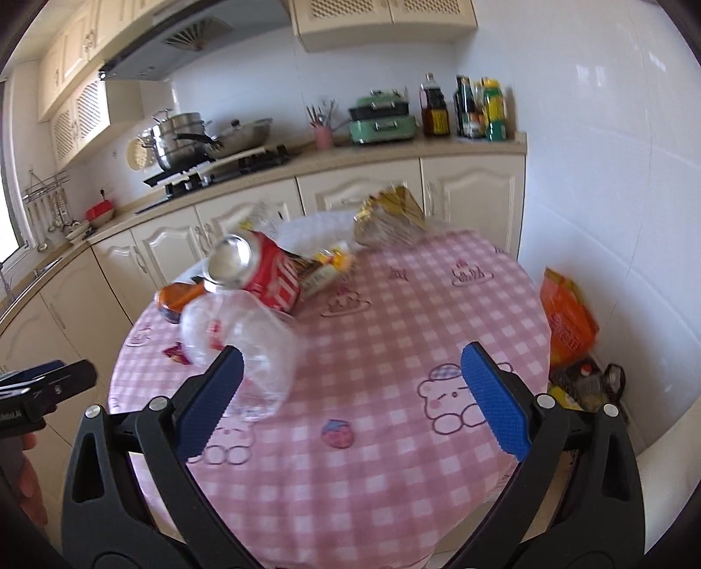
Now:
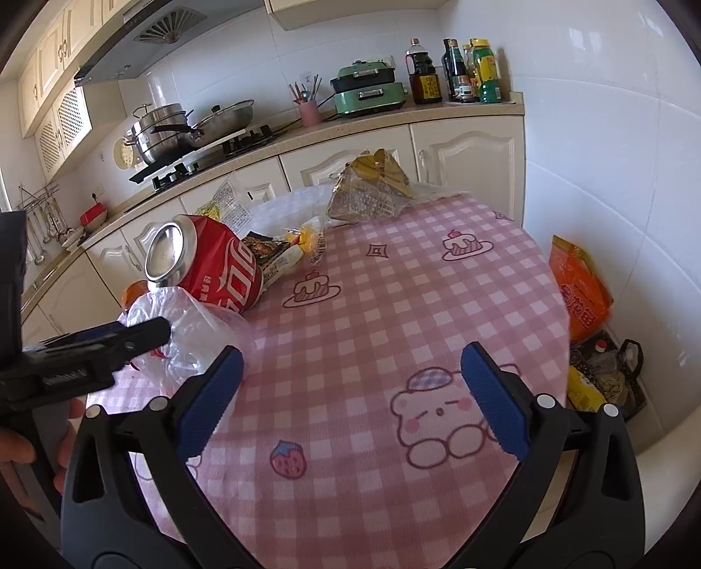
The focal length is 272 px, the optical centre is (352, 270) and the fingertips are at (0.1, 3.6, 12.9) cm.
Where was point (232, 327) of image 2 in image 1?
[289, 328]
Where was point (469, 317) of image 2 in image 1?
[474, 329]
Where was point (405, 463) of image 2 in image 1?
[432, 431]
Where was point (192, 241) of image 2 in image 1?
[256, 252]
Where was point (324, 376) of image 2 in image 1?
[363, 370]
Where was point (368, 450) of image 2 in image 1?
[403, 422]
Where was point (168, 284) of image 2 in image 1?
[231, 287]
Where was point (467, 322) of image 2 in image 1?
[473, 332]
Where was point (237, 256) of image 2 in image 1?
[284, 270]
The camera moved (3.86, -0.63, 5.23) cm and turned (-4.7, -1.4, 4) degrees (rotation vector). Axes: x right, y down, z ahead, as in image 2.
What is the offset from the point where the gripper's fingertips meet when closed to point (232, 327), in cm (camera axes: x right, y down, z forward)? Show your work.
Match in image 1: (289, 328)
Lens distortion: too large to triangulate
Depth by eye: about 16.8 cm
Right of the camera: about -8.1 cm
Down from the camera: about 3.8 cm
Offset = (right, down, depth) - fingertips = (-8.1, 3.8, 16.8) - (0.1, 3.6, 12.9) = (-8.2, 0.2, 3.9) cm
Between the fingers? no
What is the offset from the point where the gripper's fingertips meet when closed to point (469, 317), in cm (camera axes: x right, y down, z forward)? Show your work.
Match in image 1: (474, 329)
Lens distortion: too large to triangulate
Depth by eye: about 17.9 cm
Right of the camera: about 8.4 cm
Down from the camera: about 3.4 cm
Offset = (right, down, depth) - fingertips = (8.4, 3.4, 17.9) - (0.1, 3.6, 12.9) = (8.3, -0.2, 5.0) cm
Between the fingers? no
